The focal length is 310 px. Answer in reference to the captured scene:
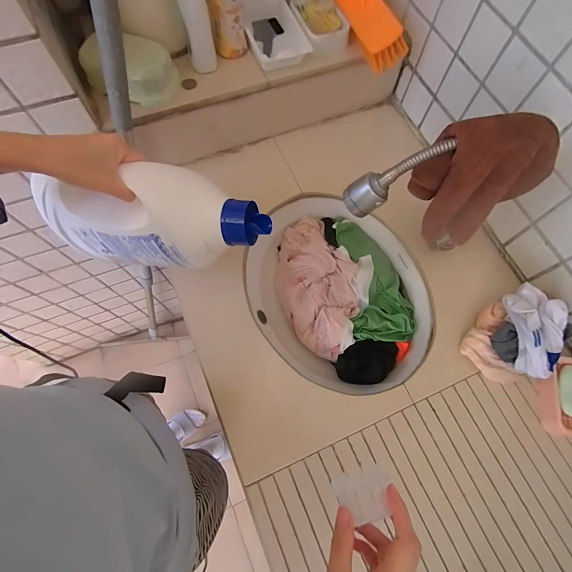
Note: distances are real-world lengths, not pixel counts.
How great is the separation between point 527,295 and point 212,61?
2.193 ft

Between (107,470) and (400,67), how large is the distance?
85.7 centimetres

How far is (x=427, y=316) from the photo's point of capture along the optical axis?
592 millimetres

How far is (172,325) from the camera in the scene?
4.611 ft

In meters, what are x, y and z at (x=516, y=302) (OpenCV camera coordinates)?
(0.357, 0.028, 0.482)

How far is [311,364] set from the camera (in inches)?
23.04

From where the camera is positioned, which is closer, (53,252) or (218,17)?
(218,17)

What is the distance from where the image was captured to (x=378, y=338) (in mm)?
575

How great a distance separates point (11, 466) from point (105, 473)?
9.0 cm

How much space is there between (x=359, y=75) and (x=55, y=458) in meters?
0.774

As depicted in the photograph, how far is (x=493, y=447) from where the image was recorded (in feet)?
1.601

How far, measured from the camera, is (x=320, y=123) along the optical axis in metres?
0.727

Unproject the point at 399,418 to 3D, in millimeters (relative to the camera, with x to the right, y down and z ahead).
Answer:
(183, 216, 492)

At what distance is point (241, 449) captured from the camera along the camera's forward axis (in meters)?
0.480

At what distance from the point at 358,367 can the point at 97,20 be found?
61.2cm

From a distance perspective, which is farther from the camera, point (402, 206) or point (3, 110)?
point (402, 206)

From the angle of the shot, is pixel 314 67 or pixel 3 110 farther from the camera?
pixel 314 67

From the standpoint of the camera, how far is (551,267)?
1.753 feet

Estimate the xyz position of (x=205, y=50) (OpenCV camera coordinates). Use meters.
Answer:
(-0.139, -0.406, 0.571)

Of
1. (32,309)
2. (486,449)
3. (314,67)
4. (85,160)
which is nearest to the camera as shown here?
(85,160)

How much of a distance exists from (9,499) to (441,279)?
63.9 cm

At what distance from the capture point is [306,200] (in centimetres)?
67.0

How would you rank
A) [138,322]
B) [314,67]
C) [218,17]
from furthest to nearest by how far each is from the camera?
[138,322] → [314,67] → [218,17]
